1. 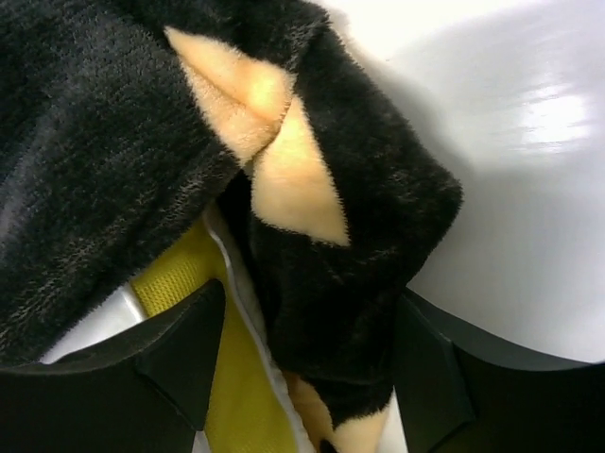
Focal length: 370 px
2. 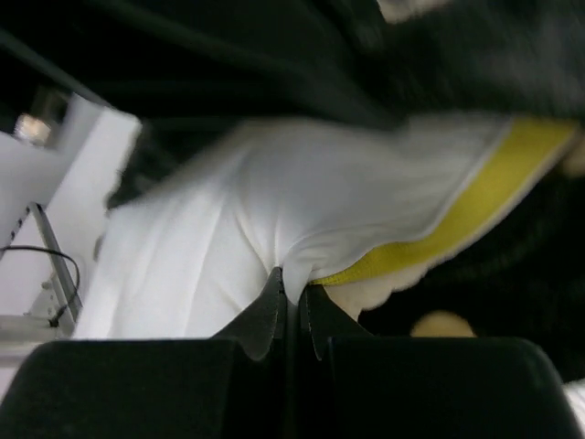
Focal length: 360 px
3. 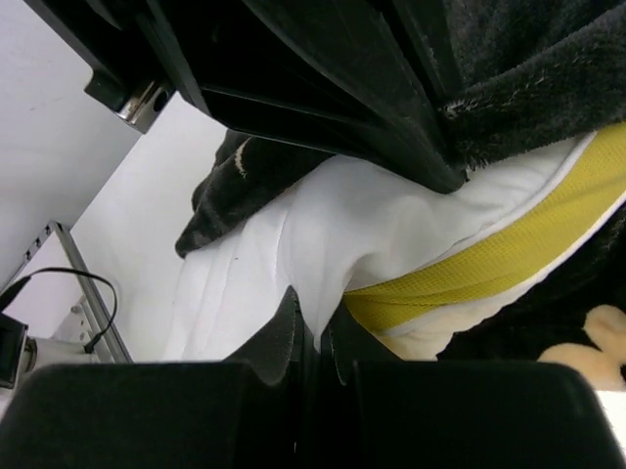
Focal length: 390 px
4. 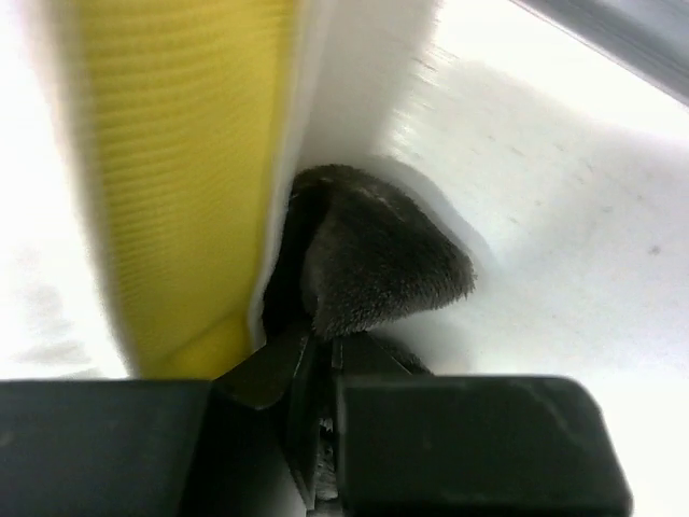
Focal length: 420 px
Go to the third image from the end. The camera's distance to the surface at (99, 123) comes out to 63.2 cm.
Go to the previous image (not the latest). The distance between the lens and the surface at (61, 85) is 62.4 cm.
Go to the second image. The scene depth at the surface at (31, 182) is 69.1 cm.
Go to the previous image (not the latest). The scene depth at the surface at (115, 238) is 58.9 cm.
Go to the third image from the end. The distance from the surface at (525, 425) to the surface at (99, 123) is 73.4 cm.
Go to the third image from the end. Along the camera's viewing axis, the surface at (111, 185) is 54.7 cm out.
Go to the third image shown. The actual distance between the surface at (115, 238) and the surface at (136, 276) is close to 9.6 cm.
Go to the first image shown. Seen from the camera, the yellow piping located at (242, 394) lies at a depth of 13.6 cm.
